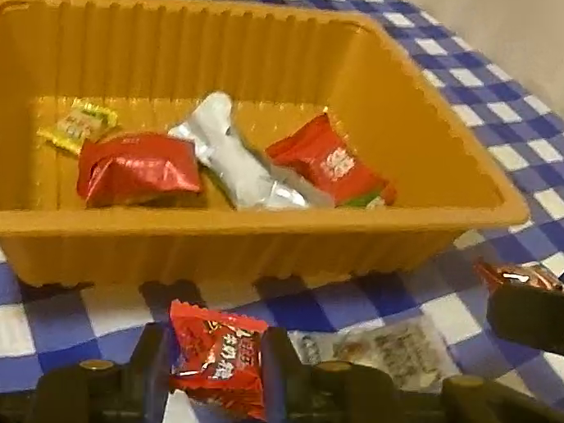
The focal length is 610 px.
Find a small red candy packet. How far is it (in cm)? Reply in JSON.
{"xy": [218, 368], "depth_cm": 15.5}
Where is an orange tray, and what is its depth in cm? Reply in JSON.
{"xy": [145, 57], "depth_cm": 39.3}
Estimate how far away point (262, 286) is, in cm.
30.1
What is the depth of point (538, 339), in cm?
16.4
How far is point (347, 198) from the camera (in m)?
0.335
